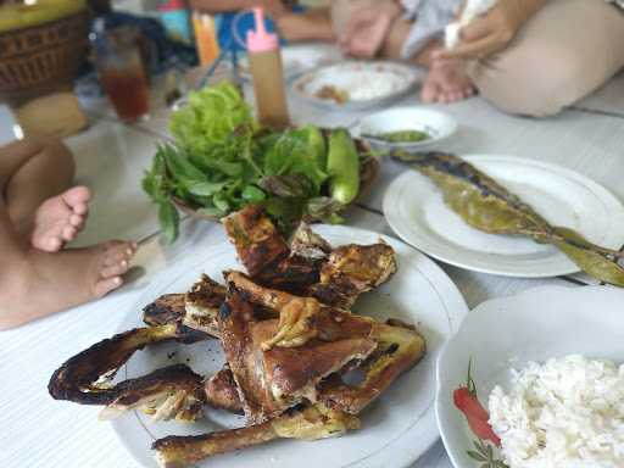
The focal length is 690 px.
[request] What width must the gripper clear to close on the plastic bottle with red cap near x=267, y=74? Answer in centimeters. Reply in plain English.
[reply] Close to 4.5cm.
[request] What does the basket of fresh vegetables near x=252, y=165 measure lengthwise? Answer in centimeters. Reply in plain English.
[reply] close to 26.5cm
[request] Which is bigger in real life, the plate of white rice near x=357, y=84 or the plastic bottle with red cap near x=267, y=74? Reply in plain English.
[reply] The plate of white rice is the larger one.
[request] Find which of the plastic bottle with red cap near x=267, y=74 and the basket of fresh vegetables near x=252, y=165 lies farther from the camera. Reply in plain English.
[reply] The plastic bottle with red cap is the farther one.
